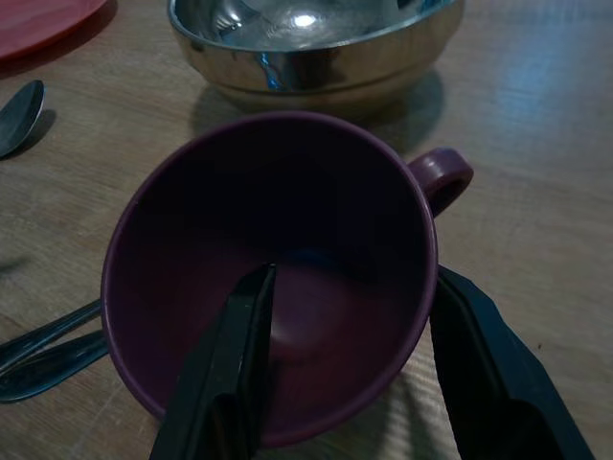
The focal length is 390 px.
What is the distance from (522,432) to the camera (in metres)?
0.067

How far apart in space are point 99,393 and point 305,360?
9.2 cm

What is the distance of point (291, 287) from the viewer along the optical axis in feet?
0.501

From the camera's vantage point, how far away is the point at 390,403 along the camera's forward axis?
0.143 m

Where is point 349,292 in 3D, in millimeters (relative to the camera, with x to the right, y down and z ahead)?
(16, 25, 143)

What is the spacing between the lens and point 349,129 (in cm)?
11.2

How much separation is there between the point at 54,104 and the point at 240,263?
0.245 m

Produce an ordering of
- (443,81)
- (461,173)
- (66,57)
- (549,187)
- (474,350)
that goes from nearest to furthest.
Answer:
(474,350), (461,173), (549,187), (443,81), (66,57)

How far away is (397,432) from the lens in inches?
5.39

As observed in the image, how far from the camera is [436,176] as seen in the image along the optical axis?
0.130 m

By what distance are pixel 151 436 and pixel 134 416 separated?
0.012m

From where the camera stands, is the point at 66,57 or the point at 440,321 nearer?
the point at 440,321

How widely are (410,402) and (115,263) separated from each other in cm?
11.1

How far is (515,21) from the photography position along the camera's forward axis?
0.269 metres

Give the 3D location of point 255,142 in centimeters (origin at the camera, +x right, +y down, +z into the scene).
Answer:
(-1.6, -2.6, 12.5)

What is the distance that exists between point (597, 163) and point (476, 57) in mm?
105

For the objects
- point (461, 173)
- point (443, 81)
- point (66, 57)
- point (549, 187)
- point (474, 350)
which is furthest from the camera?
point (66, 57)

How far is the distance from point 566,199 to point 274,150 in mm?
143

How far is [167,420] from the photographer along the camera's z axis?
0.211 ft

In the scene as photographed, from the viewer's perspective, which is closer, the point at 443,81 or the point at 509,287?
the point at 509,287

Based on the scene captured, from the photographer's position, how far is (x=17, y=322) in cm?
18.6

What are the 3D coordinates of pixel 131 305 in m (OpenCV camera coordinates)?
(-0.050, 0.023, 0.111)
